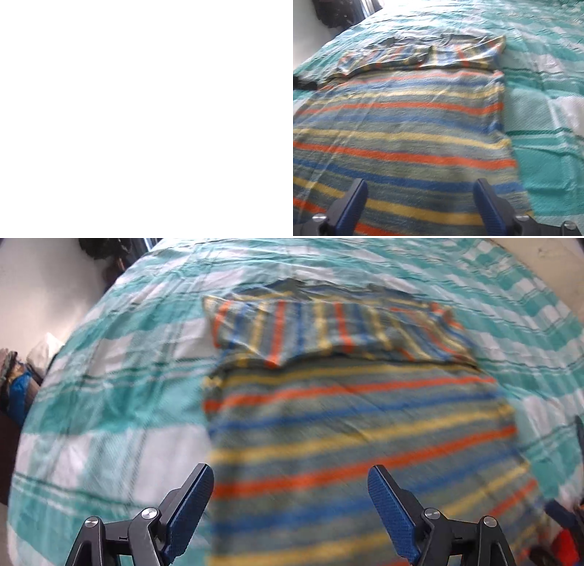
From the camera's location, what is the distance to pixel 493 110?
20.7cm

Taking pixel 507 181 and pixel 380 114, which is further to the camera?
pixel 380 114

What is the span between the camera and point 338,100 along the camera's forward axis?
0.272 m

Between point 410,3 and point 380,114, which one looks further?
point 410,3

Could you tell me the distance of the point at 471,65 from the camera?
0.300 meters

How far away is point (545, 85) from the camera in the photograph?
26.8cm

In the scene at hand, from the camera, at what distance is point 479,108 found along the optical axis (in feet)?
0.715

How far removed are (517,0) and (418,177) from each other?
4.753 feet

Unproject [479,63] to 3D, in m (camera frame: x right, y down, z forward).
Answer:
(0.071, -0.093, 0.295)

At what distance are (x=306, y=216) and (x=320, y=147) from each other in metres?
0.093

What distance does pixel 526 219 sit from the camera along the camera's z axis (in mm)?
68

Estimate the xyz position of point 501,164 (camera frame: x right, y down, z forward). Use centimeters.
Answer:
(5.8, 4.1, 15.1)

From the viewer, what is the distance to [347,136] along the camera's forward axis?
203 millimetres

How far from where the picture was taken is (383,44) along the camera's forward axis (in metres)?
0.467

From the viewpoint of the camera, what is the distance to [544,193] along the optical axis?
0.125 m

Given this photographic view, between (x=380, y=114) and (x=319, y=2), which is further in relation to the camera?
(x=319, y=2)

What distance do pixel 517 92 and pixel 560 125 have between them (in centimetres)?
7.6

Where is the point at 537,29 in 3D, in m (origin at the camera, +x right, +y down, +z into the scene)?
(0.350, -0.314, 0.507)

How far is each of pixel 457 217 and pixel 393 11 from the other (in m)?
1.271

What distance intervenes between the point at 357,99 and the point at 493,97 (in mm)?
200

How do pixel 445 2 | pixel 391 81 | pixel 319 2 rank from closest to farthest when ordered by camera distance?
pixel 391 81
pixel 445 2
pixel 319 2

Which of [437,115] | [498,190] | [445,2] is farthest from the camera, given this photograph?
[445,2]

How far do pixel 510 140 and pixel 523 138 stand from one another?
0.055 ft
